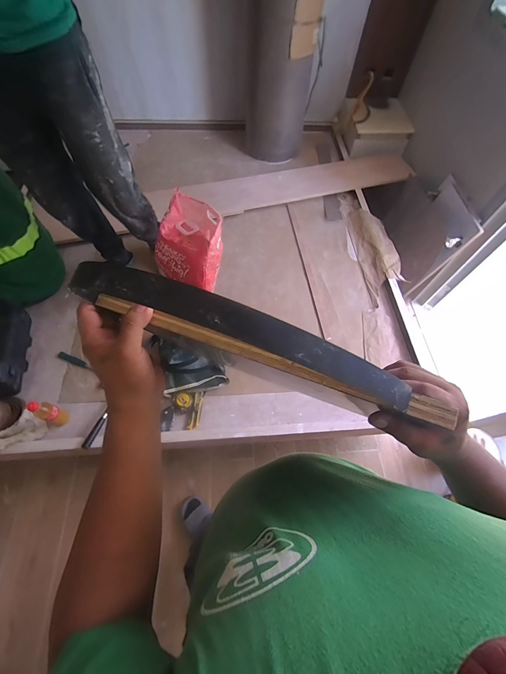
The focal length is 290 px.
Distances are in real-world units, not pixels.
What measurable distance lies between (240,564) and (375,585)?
10.1cm

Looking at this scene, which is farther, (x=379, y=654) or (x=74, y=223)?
(x=74, y=223)

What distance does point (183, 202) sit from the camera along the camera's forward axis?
3.308 feet

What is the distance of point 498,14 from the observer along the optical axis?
112.7cm

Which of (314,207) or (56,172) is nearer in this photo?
(56,172)

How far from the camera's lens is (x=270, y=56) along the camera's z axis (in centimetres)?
133.5

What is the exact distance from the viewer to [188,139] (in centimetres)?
180.8

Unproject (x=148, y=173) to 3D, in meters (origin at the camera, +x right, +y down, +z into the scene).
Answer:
(-0.624, -0.979, 1.710)

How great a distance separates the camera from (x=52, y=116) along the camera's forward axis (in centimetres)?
70.1

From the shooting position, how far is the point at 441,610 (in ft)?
0.55

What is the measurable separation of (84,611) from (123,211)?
3.093ft

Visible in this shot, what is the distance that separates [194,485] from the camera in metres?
1.23

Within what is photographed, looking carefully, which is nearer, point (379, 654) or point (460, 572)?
point (379, 654)

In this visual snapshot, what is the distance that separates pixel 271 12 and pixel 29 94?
116.5cm

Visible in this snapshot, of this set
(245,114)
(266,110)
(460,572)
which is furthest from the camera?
(245,114)

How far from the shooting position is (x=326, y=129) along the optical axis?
70.28 inches

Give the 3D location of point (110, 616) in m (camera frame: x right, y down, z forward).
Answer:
(-0.129, 0.254, 0.260)

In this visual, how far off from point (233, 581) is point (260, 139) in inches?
77.27

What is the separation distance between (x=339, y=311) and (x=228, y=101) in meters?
1.48

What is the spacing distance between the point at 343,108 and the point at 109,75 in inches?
54.39

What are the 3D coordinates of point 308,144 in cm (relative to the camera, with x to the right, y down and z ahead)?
(33.3, -116.3, 172.5)

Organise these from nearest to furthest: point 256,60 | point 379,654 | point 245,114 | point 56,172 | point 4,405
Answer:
1. point 379,654
2. point 56,172
3. point 4,405
4. point 256,60
5. point 245,114

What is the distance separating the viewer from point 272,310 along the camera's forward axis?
1.29 m
